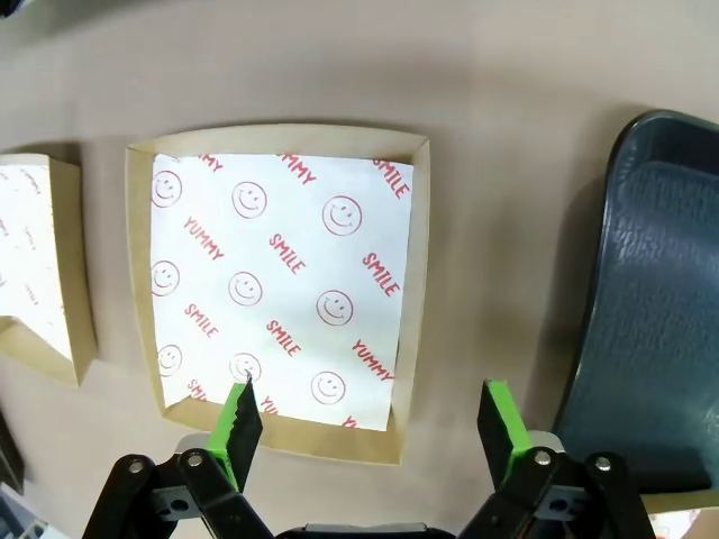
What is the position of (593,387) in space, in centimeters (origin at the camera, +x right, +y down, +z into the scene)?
(11.3, 5.4, 17.5)

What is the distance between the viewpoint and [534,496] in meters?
0.075

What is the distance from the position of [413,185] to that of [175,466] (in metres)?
0.134

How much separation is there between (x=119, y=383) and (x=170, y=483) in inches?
7.46

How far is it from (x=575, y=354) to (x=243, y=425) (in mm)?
126

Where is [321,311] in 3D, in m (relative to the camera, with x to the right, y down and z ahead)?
(-0.020, 0.016, 0.189)

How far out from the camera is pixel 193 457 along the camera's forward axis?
0.090m

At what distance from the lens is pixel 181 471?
85mm

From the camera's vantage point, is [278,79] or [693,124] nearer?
[693,124]

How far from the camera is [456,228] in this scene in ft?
0.559

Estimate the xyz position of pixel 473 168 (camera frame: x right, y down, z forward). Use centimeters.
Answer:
(4.5, -4.5, 16.2)

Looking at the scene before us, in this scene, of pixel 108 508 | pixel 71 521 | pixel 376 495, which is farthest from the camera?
pixel 71 521

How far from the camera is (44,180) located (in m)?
0.191

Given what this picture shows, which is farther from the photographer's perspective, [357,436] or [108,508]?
[357,436]

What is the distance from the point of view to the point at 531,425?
0.191m

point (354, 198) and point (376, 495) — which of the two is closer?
point (354, 198)

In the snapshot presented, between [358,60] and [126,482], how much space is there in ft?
0.559

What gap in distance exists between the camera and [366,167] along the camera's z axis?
166 millimetres

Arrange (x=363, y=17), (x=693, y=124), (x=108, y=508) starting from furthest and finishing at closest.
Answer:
(x=363, y=17) → (x=693, y=124) → (x=108, y=508)

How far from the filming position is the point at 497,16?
0.140m

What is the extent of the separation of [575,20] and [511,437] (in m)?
0.165

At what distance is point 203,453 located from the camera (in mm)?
92

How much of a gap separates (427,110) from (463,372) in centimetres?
12.1
